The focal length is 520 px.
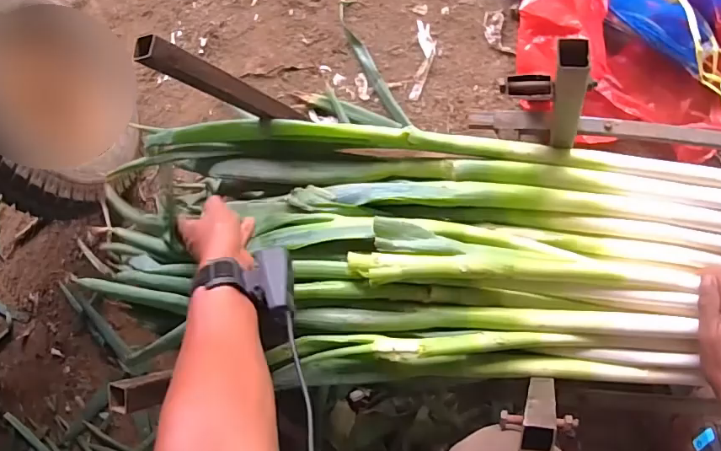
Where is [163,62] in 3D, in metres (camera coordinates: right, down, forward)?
(-0.190, -0.159, 0.456)

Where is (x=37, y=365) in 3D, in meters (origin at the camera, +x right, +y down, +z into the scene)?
(-0.804, 0.321, 1.061)

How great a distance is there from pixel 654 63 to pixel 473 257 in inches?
17.35

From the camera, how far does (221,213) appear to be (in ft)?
1.787

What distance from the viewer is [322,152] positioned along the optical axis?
2.128 ft

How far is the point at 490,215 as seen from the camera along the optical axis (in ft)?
1.865

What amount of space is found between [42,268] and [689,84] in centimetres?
139.0

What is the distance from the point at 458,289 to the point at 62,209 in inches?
26.00

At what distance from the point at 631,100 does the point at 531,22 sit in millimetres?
196

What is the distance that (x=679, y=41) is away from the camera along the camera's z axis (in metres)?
0.612

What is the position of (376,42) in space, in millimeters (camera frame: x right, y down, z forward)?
(24, -316, 853)

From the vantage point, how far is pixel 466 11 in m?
0.802

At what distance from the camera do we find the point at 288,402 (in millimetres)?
814

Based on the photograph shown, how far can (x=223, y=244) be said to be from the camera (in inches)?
20.10

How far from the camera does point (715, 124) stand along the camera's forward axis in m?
0.609

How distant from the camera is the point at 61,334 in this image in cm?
104.4
